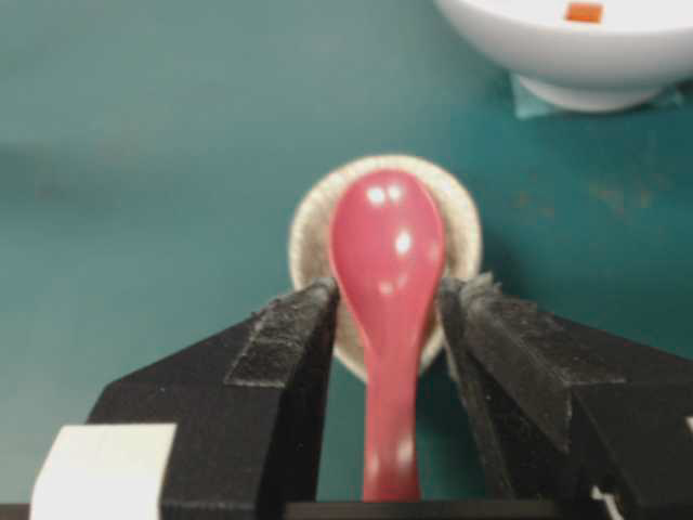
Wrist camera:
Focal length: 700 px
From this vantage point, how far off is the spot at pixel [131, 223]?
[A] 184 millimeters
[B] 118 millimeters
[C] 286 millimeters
[C] 286 millimeters
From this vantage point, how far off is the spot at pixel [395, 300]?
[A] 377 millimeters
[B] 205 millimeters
[B] 205 millimeters
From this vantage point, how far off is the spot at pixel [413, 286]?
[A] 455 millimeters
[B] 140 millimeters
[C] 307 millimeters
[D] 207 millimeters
[D] 207 millimeters
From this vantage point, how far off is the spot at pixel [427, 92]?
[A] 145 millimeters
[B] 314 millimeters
[B] 314 millimeters
